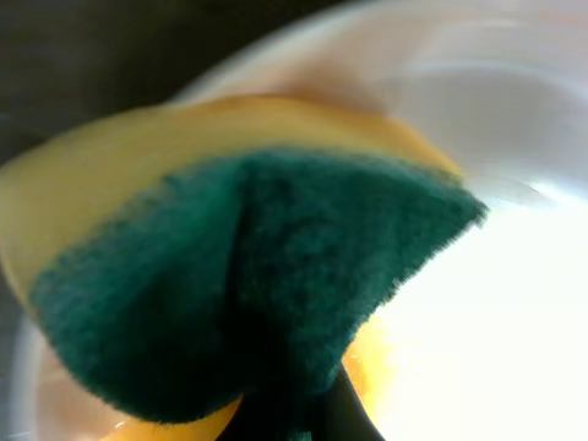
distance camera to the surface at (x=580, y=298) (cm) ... 12.4
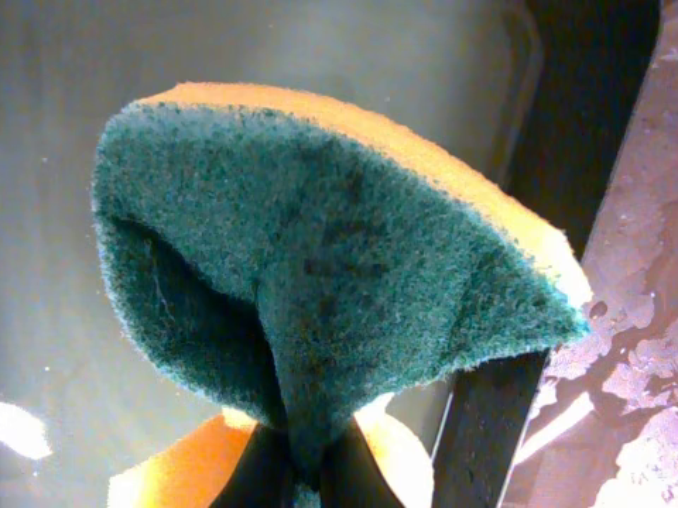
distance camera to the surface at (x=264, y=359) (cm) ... 8.0
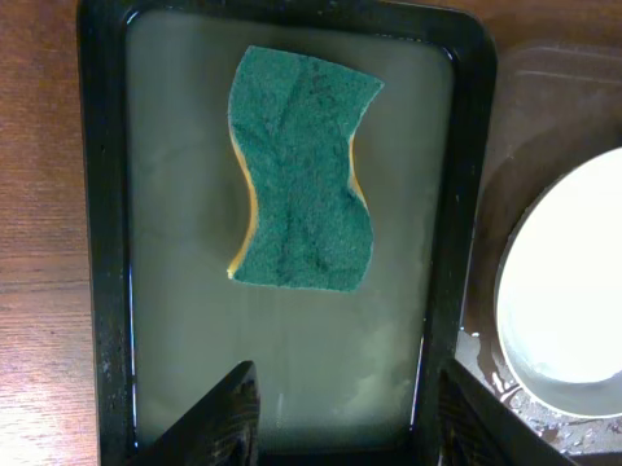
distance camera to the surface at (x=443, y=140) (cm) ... 24.0
